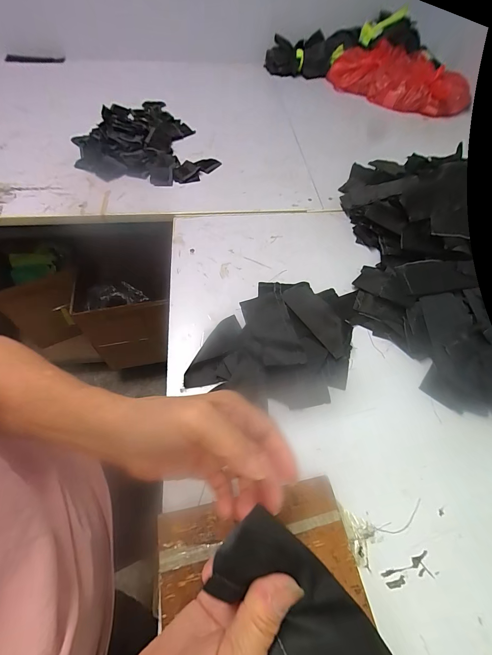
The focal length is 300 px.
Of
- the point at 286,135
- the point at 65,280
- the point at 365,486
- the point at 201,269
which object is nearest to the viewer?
the point at 365,486

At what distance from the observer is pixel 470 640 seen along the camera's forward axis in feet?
0.851

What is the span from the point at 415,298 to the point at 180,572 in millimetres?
434

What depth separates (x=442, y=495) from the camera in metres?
0.321

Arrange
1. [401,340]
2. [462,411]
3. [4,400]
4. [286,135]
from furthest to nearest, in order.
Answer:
[286,135] > [401,340] > [462,411] > [4,400]

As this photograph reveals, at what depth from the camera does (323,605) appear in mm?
160

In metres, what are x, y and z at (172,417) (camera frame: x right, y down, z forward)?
(-0.044, 0.054, 0.177)

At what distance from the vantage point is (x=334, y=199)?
63.3 cm

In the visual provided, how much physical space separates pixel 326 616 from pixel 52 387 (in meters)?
0.227

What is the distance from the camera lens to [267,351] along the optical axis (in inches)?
15.04

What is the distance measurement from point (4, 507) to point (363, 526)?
30.4 cm

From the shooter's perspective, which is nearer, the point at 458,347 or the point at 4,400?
the point at 4,400

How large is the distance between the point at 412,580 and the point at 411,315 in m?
0.307

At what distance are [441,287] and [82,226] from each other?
663 mm

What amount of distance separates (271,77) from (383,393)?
125.2cm

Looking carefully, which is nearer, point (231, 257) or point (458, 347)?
point (458, 347)

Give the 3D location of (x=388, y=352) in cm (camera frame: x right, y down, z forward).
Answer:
(20.2, 3.6, 41.8)

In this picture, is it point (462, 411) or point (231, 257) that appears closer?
point (462, 411)

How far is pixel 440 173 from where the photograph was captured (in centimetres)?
51.0

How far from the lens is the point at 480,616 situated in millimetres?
268

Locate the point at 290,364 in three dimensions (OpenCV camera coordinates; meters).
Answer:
(0.057, 0.047, 0.374)

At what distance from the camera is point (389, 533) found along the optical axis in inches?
11.81

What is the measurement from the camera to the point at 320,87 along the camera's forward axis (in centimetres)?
103.2
